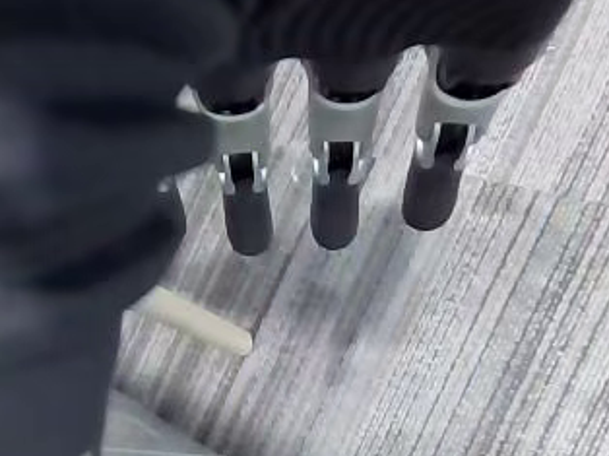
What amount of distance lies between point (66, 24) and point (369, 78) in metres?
0.087

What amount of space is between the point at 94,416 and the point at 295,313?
17.84 inches

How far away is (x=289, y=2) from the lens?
0.248ft

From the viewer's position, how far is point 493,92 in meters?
0.134

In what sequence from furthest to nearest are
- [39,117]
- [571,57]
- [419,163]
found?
[571,57]
[419,163]
[39,117]

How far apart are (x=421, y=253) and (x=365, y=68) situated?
39.0 centimetres

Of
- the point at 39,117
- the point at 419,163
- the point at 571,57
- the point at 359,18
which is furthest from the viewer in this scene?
the point at 571,57

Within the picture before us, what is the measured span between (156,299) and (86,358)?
41.7cm

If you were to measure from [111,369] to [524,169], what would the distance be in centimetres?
46.8

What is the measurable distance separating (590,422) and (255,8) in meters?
0.421

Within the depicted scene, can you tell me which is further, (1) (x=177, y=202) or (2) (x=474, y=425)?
(2) (x=474, y=425)

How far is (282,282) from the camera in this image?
1.777ft

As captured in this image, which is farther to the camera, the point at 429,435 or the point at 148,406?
the point at 148,406

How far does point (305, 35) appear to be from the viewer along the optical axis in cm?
8.4

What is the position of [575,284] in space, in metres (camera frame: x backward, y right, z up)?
(-0.452, 0.187, -0.042)

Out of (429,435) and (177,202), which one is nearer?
(177,202)

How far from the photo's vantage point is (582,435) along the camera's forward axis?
0.411m

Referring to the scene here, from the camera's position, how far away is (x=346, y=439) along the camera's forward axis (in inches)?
18.08

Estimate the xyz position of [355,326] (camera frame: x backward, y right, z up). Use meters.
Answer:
(-0.497, 0.042, -0.080)

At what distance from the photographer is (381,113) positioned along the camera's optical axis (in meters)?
0.570

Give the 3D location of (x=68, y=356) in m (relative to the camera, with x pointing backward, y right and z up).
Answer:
(-0.062, -0.025, -0.013)

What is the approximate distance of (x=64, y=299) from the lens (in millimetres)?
59

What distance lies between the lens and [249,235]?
0.642 feet
